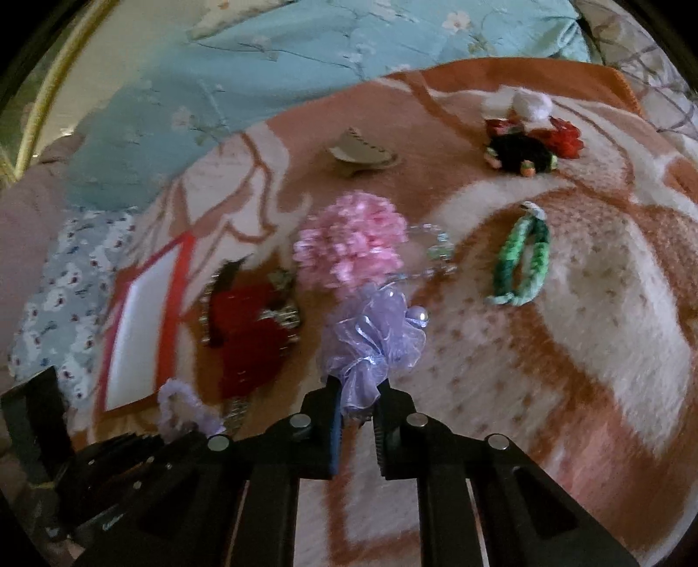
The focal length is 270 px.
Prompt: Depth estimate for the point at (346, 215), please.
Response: roughly 197 millimetres

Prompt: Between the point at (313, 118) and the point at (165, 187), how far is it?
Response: roughly 403 millimetres

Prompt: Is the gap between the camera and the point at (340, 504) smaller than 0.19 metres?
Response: yes

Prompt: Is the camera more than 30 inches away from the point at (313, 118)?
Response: no

